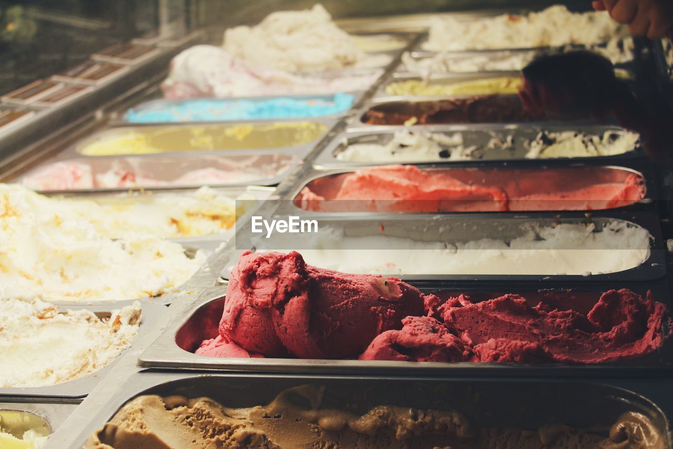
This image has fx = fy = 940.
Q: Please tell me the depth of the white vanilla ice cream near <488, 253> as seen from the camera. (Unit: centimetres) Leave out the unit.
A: 76.9
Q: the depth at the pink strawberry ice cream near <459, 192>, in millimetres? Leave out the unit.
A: 884
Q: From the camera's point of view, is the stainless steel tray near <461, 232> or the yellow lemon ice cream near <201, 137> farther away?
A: yellow lemon ice cream
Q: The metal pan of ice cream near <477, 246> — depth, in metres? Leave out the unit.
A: 0.777
